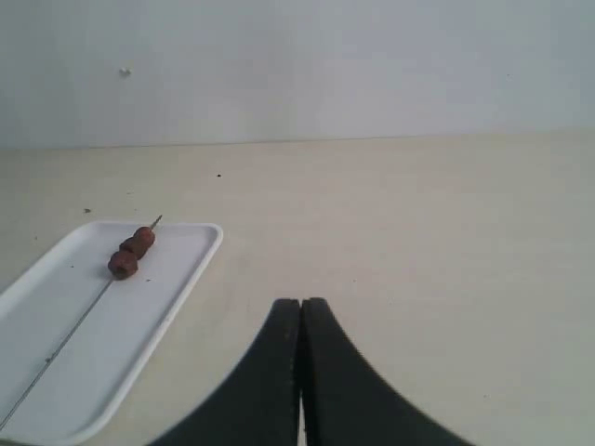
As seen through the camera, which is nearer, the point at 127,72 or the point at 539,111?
the point at 539,111

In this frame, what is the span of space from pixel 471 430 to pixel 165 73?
0.621m

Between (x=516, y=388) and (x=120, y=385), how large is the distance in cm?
28.2

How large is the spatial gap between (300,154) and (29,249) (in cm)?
36.3

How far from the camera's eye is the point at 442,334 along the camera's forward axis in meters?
0.354

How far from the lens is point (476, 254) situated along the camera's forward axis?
0.430 metres

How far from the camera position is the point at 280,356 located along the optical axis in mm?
87

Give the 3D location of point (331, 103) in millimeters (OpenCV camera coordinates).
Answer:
(52, -149, 675)

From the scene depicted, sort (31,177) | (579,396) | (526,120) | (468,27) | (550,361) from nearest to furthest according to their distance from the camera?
(579,396) → (550,361) → (468,27) → (526,120) → (31,177)

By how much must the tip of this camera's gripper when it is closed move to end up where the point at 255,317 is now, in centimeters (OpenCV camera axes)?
(-3.7, 6.3, 27.2)

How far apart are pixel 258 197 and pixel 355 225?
0.456 ft

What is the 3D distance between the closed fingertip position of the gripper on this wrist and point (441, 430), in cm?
5.9

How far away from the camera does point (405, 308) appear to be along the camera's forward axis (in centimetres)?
38.0

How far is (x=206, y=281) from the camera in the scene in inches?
17.35

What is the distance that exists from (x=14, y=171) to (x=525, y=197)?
0.730 metres

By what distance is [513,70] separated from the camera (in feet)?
1.971

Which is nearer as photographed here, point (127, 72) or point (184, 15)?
point (184, 15)

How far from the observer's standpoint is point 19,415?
0.333 metres

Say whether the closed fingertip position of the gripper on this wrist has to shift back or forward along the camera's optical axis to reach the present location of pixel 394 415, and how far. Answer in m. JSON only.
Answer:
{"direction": "back", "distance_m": 0.053}

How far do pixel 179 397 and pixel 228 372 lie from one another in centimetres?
3.8

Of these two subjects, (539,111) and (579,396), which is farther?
(539,111)

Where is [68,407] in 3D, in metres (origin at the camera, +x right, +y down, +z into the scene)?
(-0.165, 0.147, 0.335)

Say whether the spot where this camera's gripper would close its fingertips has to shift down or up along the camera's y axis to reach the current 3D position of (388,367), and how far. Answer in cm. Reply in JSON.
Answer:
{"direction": "down", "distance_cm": 8.4}

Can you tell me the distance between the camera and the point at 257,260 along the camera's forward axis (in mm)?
459

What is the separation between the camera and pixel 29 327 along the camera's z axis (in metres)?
0.412

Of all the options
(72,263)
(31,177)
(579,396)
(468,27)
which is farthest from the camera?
(31,177)

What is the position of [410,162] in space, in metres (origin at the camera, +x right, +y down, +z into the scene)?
(0.151, -0.057, 0.607)
